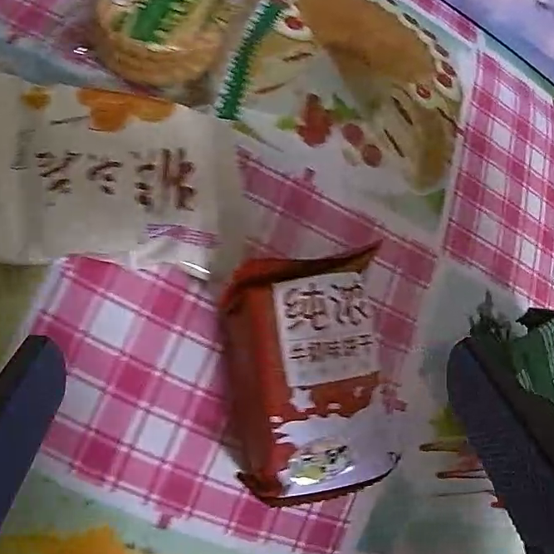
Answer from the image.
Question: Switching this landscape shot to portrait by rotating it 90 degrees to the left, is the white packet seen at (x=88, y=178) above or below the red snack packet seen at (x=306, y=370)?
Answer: Below.

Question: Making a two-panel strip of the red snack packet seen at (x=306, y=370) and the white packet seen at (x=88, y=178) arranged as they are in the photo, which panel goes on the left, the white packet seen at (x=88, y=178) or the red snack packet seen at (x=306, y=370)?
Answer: The white packet.

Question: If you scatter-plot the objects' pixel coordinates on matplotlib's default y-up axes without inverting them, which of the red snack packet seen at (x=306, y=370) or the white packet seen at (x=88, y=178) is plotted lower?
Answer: The white packet.

